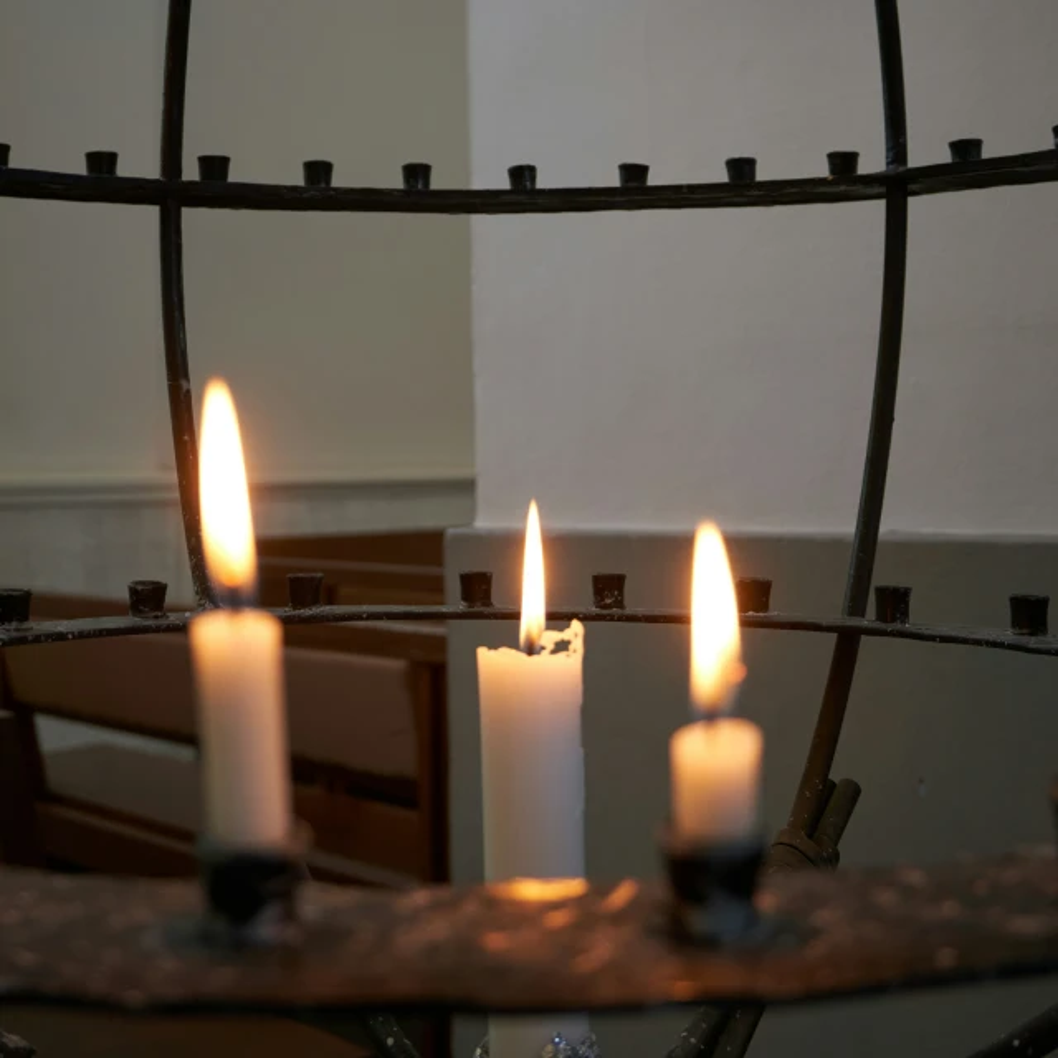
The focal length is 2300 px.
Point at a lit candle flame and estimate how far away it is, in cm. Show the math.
Position in the image: (225, 495)
Opposite edges: (214, 379), (235, 592)
Span in pixels = √((235 − 214)² + (592 − 379)²) = 214 px
True span ≈ 3.6 cm
Distance from the camera = focal length × true span ÷ span in pixels = 2300 × 3.6 ÷ 214 = 38.7 cm
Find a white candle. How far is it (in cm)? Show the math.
Position in the image: (533, 771)
Opposite edges: (533, 508), (533, 1053)
Span in pixels = 1053 − 508 = 545 px
True span ≈ 11.0 cm
Distance from the camera = focal length × true span ÷ span in pixels = 2300 × 11.0 ÷ 545 = 46.4 cm
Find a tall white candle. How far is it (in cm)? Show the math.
Position in the image: (238, 655)
Opposite edges: (215, 381), (252, 847)
Span in pixels = √((252 − 215)² + (847 − 381)²) = 467 px
True span ≈ 6.1 cm
Distance from the camera = focal length × true span ÷ span in pixels = 2300 × 6.1 ÷ 467 = 30.0 cm
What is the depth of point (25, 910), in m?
0.303
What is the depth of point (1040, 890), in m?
0.302
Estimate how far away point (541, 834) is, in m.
0.461
